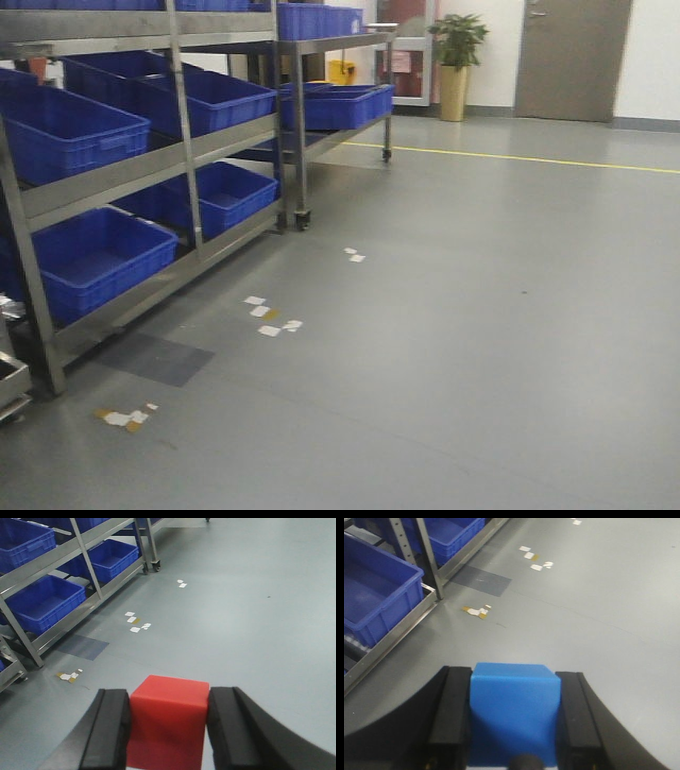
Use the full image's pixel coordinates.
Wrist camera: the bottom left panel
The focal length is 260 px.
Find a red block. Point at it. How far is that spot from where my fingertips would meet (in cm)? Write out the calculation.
Where the fingertips would meet: pixel (168, 701), depth ≈ 12.0 cm
Red block: pixel (166, 728), depth ≈ 10.5 cm
Forward = object depth - fingertip depth = 10.5 - 12.0 = -1.5 cm
Right of the fingertips ≈ -0.1 cm
Down from the fingertips ≈ 0.7 cm
Total distance = sqrt(forward^2 + right^2 + down^2) = sqrt((-1.5)^2 + (-0.1)^2 + 0.7^2) = 1.7 cm
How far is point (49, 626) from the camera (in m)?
1.482
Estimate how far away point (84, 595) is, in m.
1.972
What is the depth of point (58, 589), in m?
2.007
